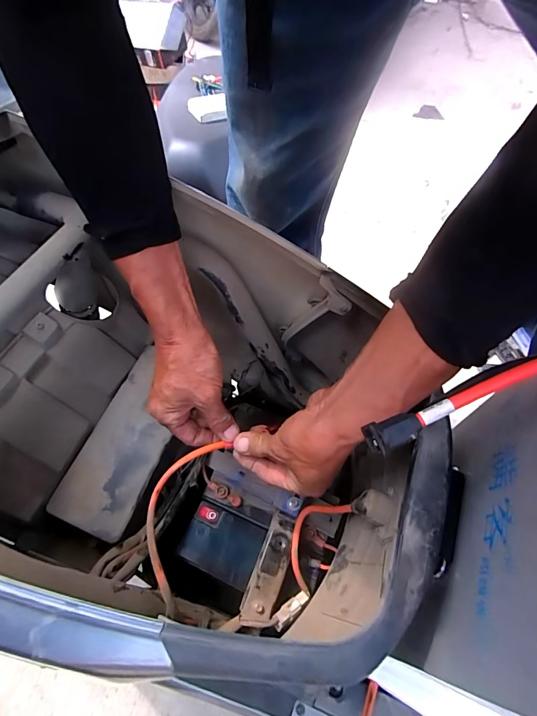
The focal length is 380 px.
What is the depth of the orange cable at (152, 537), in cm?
36.1
